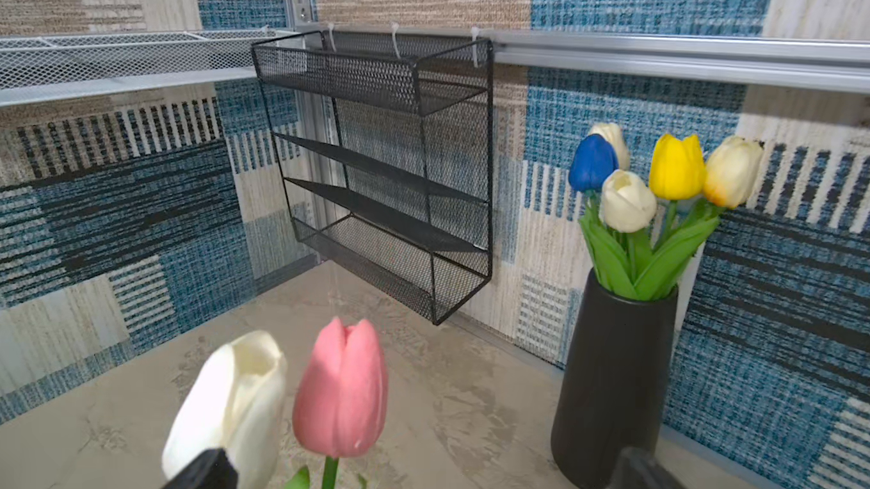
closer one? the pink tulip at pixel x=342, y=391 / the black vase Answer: pink tulip
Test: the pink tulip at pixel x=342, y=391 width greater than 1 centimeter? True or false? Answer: True.
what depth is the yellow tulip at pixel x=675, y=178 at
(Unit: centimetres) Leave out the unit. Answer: 30.3
